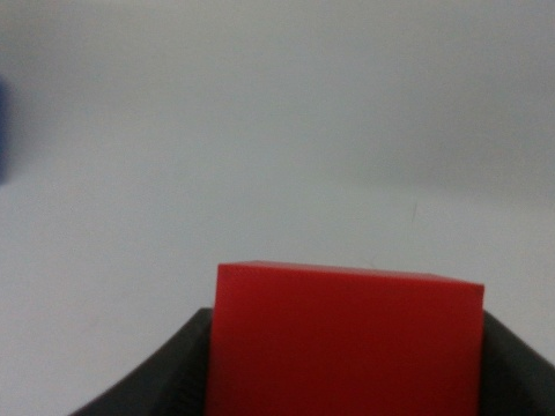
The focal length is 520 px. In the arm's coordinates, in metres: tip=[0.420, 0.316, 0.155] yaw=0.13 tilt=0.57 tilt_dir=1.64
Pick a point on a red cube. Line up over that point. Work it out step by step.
Red cube: pixel (345, 335)
Spot straight below the gripper: (337, 346)
Gap right in the picture ≈ -0.001 m
Gap up in the picture ≈ 0.003 m
Picture right, in the arm's axes = (cos(yaw), sin(yaw)) = (cos(0.13), sin(0.13)) = (0.992, 0.130)
Picture up, in the arm's axes = (-sin(yaw), cos(yaw)) = (-0.130, 0.992)
Move = gap right × picture right + gap up × picture up = -0.001 × (0.992, 0.130) + 0.003 × (-0.130, 0.992) = (-0.001, 0.003) m
Goal = tip + move = (0.420, 0.316) + (-0.001, 0.003) = (0.419, 0.319) m
Distance to move = √((-0.001)² + 0.003²) = 0.003 m
Lined up to begin with (within 0.02 m)? 0.003 < 0.02, so yes
